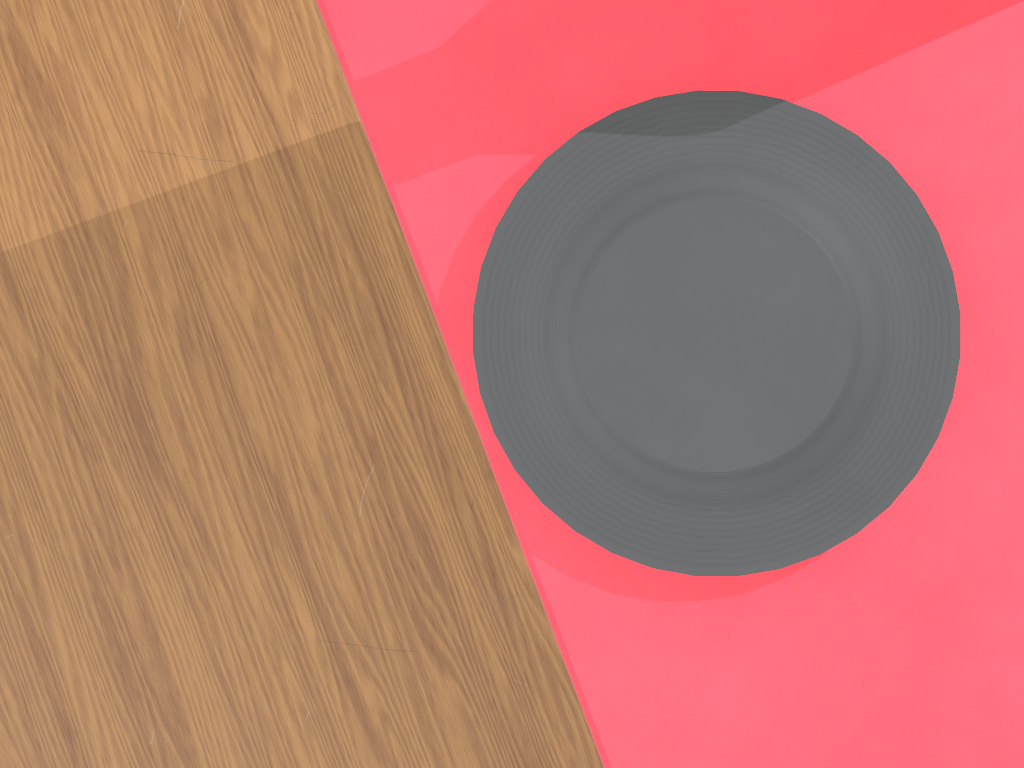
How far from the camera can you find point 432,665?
2.383 meters

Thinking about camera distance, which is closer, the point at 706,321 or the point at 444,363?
the point at 706,321

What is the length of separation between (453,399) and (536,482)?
2.774ft

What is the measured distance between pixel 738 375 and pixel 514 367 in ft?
0.277

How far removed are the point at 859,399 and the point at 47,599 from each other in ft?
3.016

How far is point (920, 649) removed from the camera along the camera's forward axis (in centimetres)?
156.2

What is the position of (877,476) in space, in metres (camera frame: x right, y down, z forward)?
(0.136, 0.034, 1.555)

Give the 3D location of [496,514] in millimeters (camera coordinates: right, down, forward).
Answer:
(-9, 75, 2391)

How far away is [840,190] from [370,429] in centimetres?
85.9

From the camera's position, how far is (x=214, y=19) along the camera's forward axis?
2415mm

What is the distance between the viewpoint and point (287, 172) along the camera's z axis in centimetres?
240.7

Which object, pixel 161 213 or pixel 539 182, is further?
pixel 161 213

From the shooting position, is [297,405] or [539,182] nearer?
[539,182]

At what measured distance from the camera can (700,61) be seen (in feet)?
5.188

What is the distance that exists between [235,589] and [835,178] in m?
0.888

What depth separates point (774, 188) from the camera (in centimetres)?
157.0

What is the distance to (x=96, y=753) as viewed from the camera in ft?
7.801

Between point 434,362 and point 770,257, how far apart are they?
84.0cm

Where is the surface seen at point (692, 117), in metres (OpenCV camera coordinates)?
(0.068, -0.100, 1.566)

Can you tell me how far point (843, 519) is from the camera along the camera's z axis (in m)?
1.553

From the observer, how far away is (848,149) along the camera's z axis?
156.5cm
